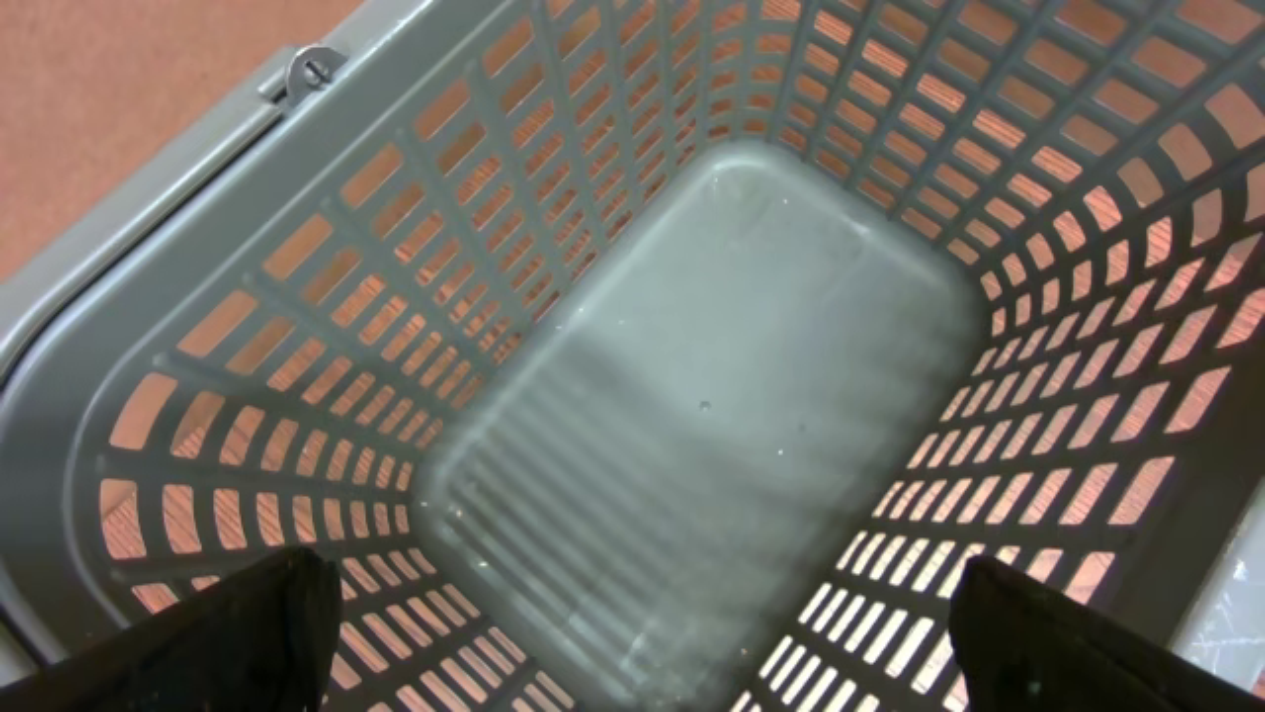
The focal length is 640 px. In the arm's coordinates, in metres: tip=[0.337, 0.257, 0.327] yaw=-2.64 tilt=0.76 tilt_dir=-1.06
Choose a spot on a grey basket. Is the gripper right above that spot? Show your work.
Grey basket: at (898, 356)
Spot straight below the gripper: (637, 568)
Error right in the image ≈ 0.154 m
Error up in the image ≈ 0.121 m
Image right, in the arm's axes = (cos(yaw), sin(yaw)) = (cos(-2.64), sin(-2.64)) = (-0.877, -0.481)
Image up, in the arm's axes = (-sin(yaw), cos(yaw)) = (0.481, -0.877)
Move = error right × image right + error up × image up = 0.154 × (-0.877, -0.481) + 0.121 × (0.481, -0.877) = (-0.077, -0.180) m
New position = tip + move = (0.337, 0.257) + (-0.077, -0.180) = (0.260, 0.077) m
Distance to move = √((-0.077)² + (-0.180)²) = 0.196 m
Lined up (within 0.02 m)? 0.196 ≥ 0.02, so no
